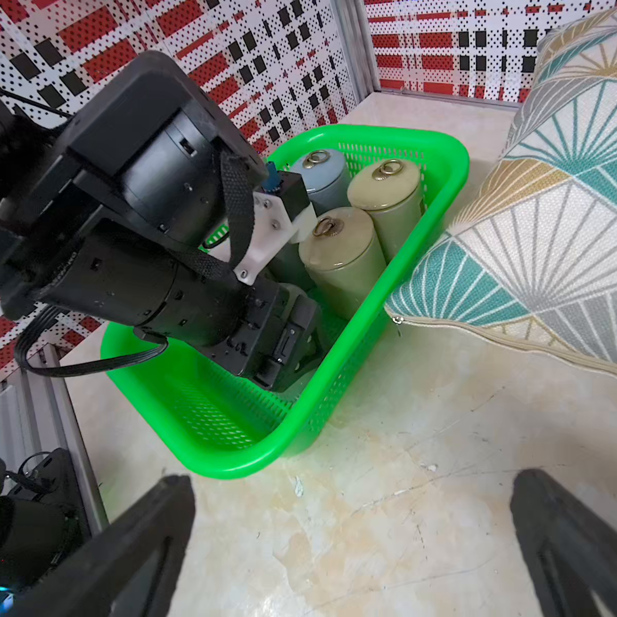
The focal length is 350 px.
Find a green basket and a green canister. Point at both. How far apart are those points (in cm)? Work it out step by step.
Green basket: at (214, 444), depth: about 26.5 cm
Green canister: at (341, 253), depth: about 32.3 cm
Difference in the image plane: about 17.4 cm
Depth difference = 32.3 - 26.5 = 5.8 cm
Straight-line distance = sqrt(difference in the image plane^2 + depth difference^2) = sqrt(17.4^2 + 5.8^2) = 18.3 cm
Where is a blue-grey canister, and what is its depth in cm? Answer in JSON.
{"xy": [323, 170], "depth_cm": 40.9}
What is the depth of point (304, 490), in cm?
30.3
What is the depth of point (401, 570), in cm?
25.2
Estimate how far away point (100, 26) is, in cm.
43.9
